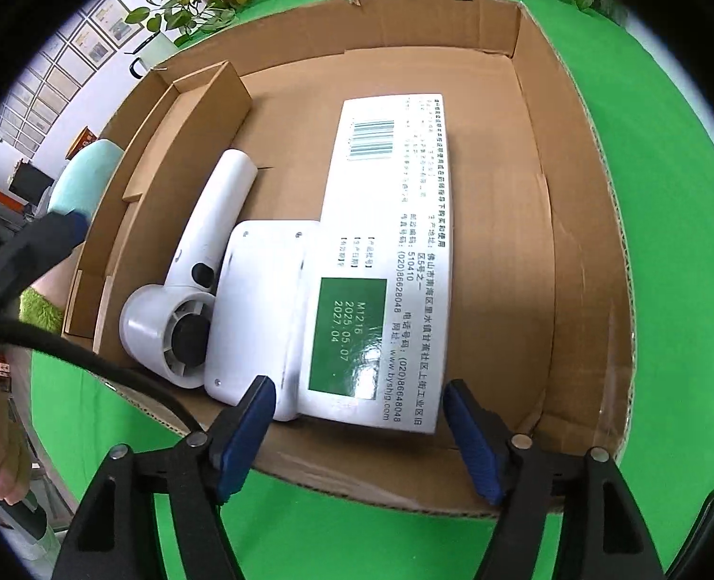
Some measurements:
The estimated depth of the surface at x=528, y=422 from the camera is 11.7 centimeters.
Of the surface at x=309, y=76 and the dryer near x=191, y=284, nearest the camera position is the dryer near x=191, y=284.
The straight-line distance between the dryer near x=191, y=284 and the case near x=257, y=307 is 5.0 centimeters.
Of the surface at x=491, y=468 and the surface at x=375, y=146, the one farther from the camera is the surface at x=375, y=146.
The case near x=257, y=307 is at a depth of 13.8 centimeters.
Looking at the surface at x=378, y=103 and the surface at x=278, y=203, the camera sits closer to the surface at x=378, y=103.
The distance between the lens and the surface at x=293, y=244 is 14.2 centimeters.
